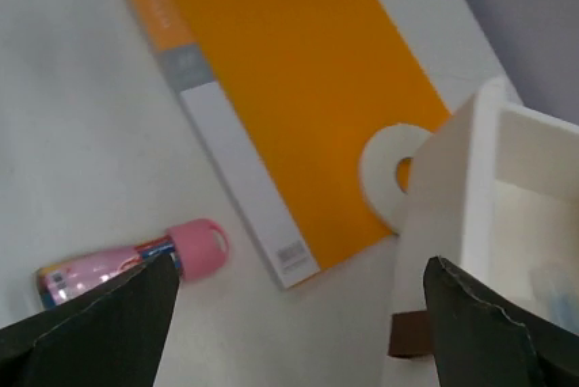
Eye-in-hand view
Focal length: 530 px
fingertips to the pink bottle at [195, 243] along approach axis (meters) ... 0.142
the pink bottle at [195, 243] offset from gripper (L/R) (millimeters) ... left: 86
